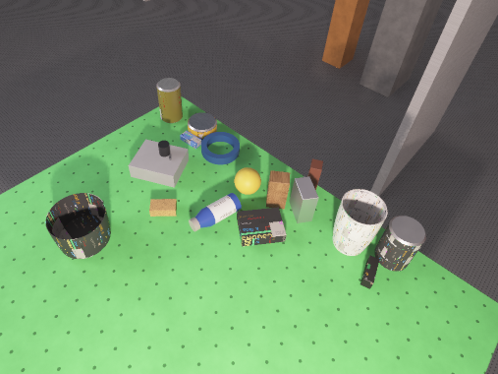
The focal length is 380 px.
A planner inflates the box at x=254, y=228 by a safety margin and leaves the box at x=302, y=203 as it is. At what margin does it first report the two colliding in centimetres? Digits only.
4
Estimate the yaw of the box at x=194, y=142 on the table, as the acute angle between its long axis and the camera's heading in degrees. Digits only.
57
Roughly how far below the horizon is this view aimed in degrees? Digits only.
50
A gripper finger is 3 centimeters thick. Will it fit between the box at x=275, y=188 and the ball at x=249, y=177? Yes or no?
no
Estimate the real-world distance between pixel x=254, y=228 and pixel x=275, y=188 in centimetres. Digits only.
10
